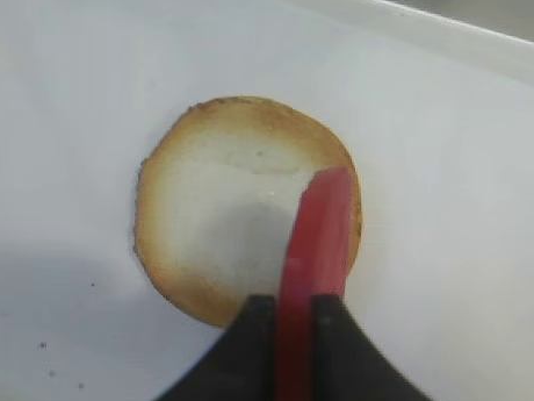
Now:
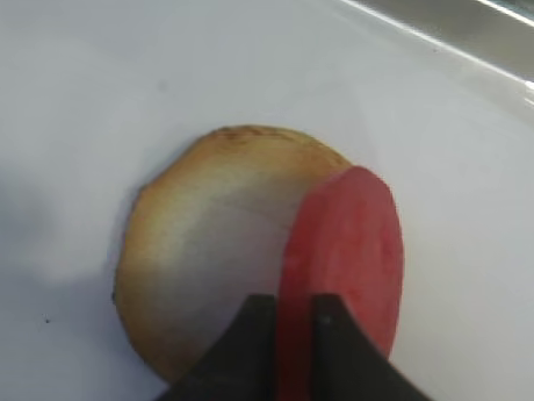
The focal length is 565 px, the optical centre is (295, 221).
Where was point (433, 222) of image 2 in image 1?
[420, 157]
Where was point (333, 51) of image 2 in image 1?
[322, 28]
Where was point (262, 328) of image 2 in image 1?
on the gripper
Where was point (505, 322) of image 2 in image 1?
[493, 235]
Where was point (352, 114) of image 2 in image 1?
[342, 76]
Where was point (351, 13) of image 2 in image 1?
out of view
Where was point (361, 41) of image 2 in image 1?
[344, 17]
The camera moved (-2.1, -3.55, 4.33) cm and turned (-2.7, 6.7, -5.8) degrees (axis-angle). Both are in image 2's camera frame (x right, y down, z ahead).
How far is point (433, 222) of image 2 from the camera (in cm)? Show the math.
Match in image 1: (420, 157)
Lens distortion: small
Corrected for the turn = (420, 157) rotated by (2.7, -6.7, 5.8) degrees = (360, 141)
Disparity in y = 141 − 222 = -81 px
Pixels from centre = 141 − 221 = -80 px
Depth = (focal length × move down − pixels from centre × move ahead) / disparity = (565 × (-3.55) − (-80) × 4.33) / (-81) = (-2005.75 − (-346.4)) / (-81) = -1659.35 / (-81) = 20.5 cm
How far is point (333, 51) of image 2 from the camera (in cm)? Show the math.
Match in image 1: (322, 28)
Lens distortion: small
Corrected for the turn = (322, 28) rotated by (2.7, -6.7, 5.8) degrees = (277, -2)
Disparity in x = 277 − 333 = -56 px
Pixels from centre = 277 − 295 = -18 px
Depth = (focal length × move right − pixels from centre × move ahead) / disparity = (565 × (-2.1) − (-18) × 4.33) / (-56) = (-1186.5 − (-77.94)) / (-56) = -1108.56 / (-56) = 19.8 cm
